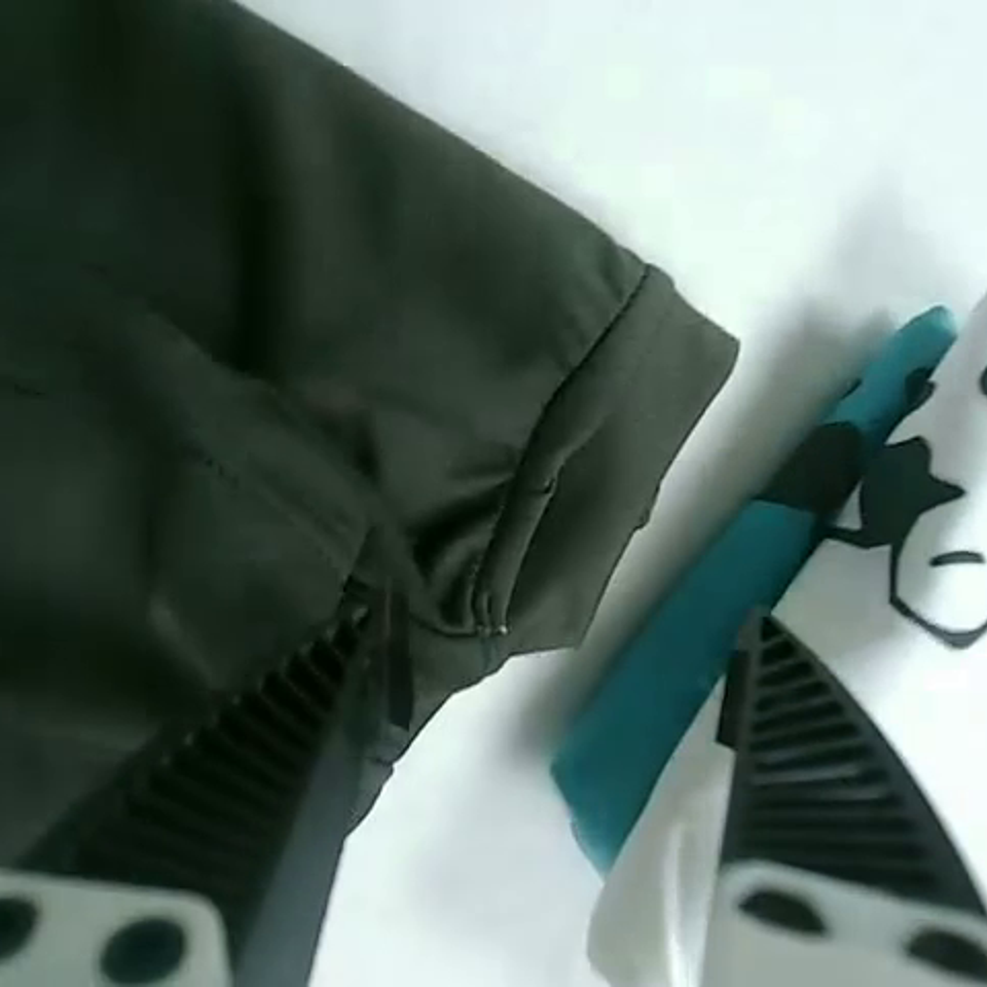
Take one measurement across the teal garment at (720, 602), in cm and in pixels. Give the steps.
Actual span ≈ 12.5 cm
Edge pixels: (573, 821), (908, 323)
Apparent span = sqrt((908 - 573)^2 + (821 - 323)^2) = 600 px
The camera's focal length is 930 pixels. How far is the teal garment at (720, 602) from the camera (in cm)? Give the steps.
Distance from the camera = focal length * actual span / apparent span = 930 * 12.5 / 600 = 19.4 cm
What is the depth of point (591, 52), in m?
0.18
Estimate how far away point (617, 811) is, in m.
0.19
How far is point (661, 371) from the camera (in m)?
0.19
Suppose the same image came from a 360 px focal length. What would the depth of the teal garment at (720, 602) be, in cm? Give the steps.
Distance from the camera = focal length * actual span / apparent span = 360 * 12.5 / 600 = 7.5 cm
